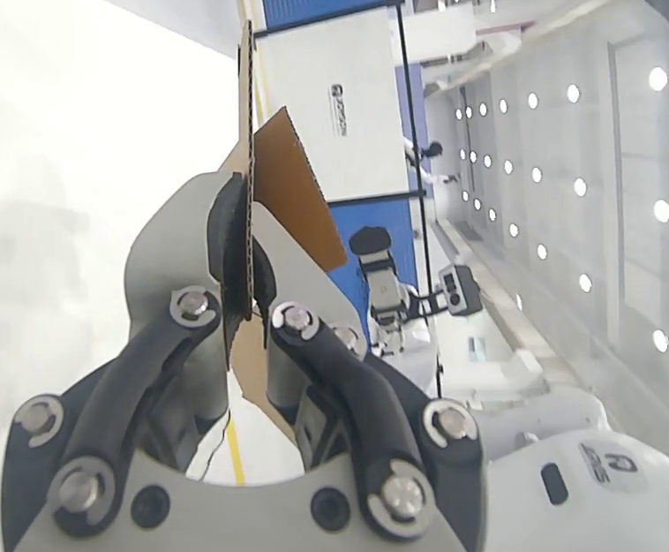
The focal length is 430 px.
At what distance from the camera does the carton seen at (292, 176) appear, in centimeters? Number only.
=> 15.8
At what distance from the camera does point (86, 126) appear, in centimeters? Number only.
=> 33.8
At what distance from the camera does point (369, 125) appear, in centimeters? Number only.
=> 321.6
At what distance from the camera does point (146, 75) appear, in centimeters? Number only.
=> 44.7
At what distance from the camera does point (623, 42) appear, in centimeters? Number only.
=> 502.3
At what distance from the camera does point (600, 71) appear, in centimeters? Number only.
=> 535.3
